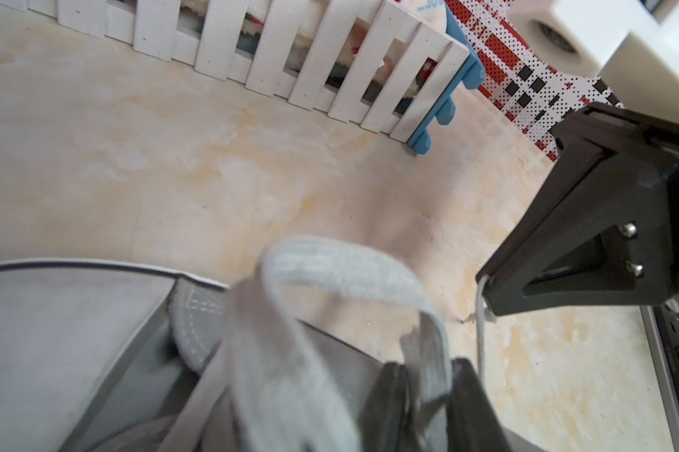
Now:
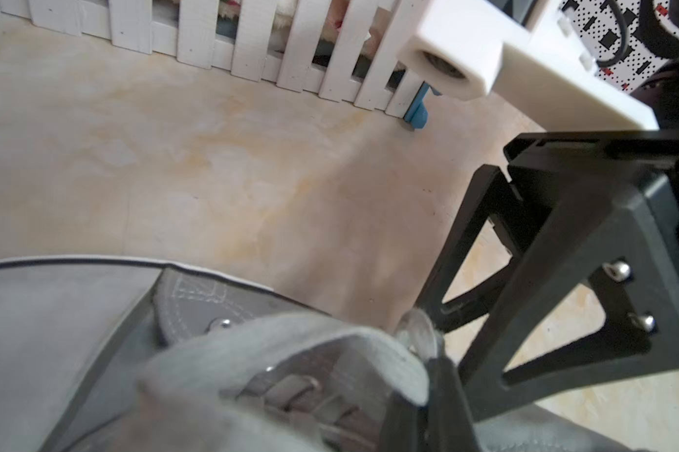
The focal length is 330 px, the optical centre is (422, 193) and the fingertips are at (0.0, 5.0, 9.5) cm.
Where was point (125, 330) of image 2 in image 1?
[142, 338]
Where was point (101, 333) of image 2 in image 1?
[119, 340]
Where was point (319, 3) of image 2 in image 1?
[339, 29]
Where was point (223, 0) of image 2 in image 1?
[248, 18]
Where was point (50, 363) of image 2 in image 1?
[67, 368]
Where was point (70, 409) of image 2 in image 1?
[86, 417]
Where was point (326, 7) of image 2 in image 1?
[345, 33]
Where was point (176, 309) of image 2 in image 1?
[190, 320]
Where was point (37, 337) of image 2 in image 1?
[56, 340]
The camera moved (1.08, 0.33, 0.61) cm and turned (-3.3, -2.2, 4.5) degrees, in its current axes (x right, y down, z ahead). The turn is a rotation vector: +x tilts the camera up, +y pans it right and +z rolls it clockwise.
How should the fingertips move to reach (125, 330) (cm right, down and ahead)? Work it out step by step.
In image 1: (142, 338)
Lens distortion: small
Corrected for the turn = (142, 338) rotated by (3.3, 2.2, -4.5) degrees = (180, 332)
Shift in x = 180 − 125 = 55 px
Pixels from centre = 180 − 422 = -242 px
Depth = (focal length × move right − pixels from centre × move ahead) / shift = (330 × 1.08 − (-242) × 0.61) / 55 = (356.4 − (-147.62)) / 55 = 504.02 / 55 = 9.2 cm
Right of the camera ≈ -8.3 cm
Down from the camera ≈ 3.6 cm
Offset = (right, down, depth) − fingertips = (-8.3, 3.6, 9.2) − (0.0, 5.0, 9.5) = (-8.3, -1.4, -0.3) cm
Between the fingers? no
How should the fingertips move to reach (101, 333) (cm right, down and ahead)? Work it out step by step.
In image 1: (119, 340)
Lens distortion: small
Corrected for the turn = (119, 340) rotated by (3.3, 2.2, -4.5) degrees = (159, 335)
Shift in x = 159 − 101 = 58 px
Pixels from centre = 159 − 422 = -263 px
Depth = (focal length × move right − pixels from centre × move ahead) / shift = (330 × 1.08 − (-263) × 0.61) / 58 = (356.4 − (-160.43)) / 58 = 516.83 / 58 = 8.9 cm
Right of the camera ≈ -8.7 cm
Down from the camera ≈ 3.6 cm
Offset = (right, down, depth) − fingertips = (-8.7, 3.6, 8.9) − (0.0, 5.0, 9.5) = (-8.7, -1.4, -0.6) cm
Between the fingers? no
